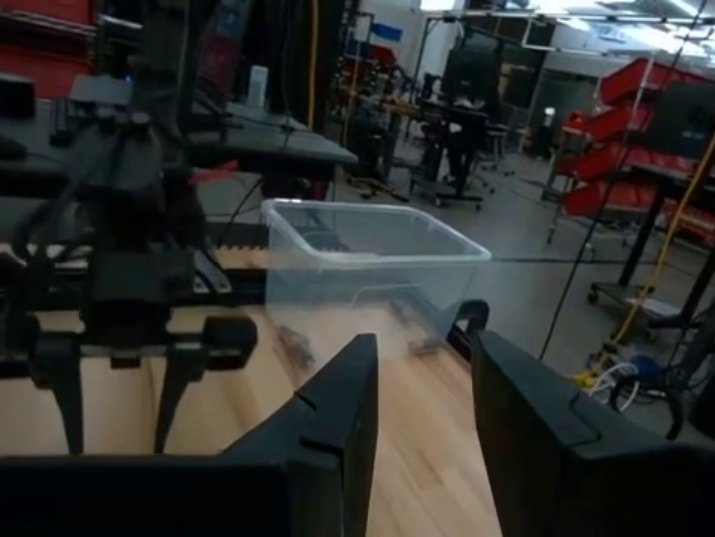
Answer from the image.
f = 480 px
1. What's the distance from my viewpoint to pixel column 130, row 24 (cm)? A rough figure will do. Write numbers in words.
Two hundred forty centimetres.
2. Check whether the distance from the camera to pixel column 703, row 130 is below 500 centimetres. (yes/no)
Yes.
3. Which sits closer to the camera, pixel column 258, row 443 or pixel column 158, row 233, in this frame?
Pixel column 258, row 443.
